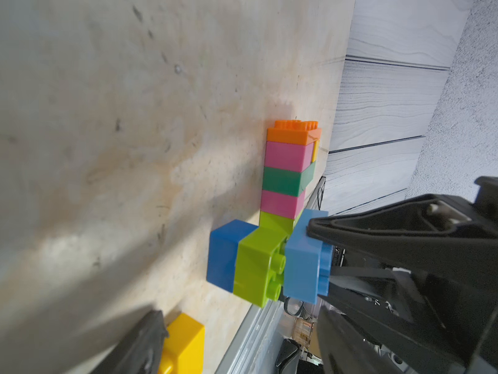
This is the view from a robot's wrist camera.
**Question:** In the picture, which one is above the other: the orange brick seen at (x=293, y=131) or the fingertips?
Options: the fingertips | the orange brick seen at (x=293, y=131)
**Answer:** the orange brick seen at (x=293, y=131)

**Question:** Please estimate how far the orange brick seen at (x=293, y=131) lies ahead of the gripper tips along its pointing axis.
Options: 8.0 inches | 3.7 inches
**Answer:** 3.7 inches

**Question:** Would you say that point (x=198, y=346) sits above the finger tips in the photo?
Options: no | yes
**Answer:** no

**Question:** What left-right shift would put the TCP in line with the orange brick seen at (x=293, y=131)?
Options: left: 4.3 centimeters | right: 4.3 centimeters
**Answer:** right: 4.3 centimeters

